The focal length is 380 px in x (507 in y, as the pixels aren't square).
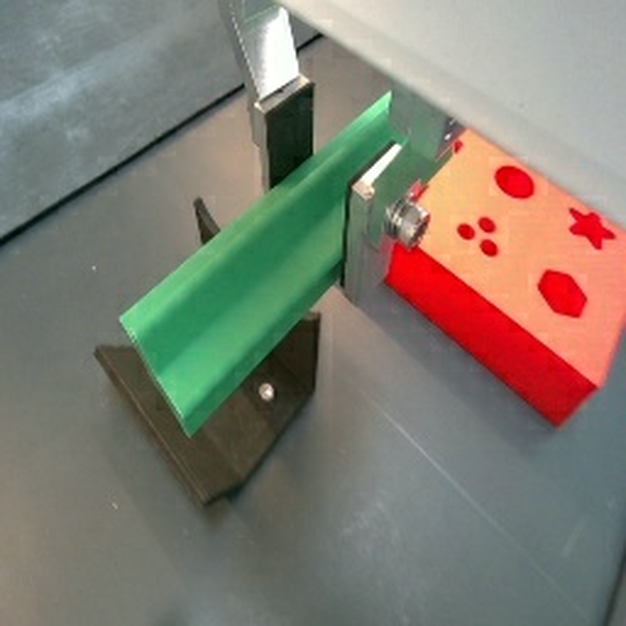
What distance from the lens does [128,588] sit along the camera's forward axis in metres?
0.234

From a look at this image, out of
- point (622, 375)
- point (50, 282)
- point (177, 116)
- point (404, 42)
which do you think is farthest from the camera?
point (177, 116)

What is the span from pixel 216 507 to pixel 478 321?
0.716 ft

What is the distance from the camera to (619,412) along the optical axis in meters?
0.296

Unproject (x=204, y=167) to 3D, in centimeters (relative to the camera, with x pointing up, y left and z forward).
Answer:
(11.9, 11.1, 41.5)

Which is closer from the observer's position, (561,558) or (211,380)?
(211,380)

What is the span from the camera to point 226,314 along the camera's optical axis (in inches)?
5.19

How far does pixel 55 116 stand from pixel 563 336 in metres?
0.471

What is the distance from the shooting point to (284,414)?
281 millimetres

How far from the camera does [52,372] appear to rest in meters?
0.298

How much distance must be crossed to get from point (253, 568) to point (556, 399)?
0.233m

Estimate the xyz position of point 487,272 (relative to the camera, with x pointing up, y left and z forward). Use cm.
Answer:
(2.3, -13.9, 29.0)

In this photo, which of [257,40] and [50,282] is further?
[50,282]

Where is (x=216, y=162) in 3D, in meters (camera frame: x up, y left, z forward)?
(0.124, 0.098, 0.419)

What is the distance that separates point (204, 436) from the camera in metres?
0.269

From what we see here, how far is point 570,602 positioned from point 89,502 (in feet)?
1.034

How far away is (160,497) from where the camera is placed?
0.848 feet

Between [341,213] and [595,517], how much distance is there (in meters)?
0.253

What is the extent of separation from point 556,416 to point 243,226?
0.891ft

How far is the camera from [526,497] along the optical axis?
265 millimetres

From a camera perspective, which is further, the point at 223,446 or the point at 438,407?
the point at 438,407

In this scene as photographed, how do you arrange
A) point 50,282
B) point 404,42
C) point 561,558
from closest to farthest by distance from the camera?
point 404,42, point 561,558, point 50,282

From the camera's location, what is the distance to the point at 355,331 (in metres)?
0.324
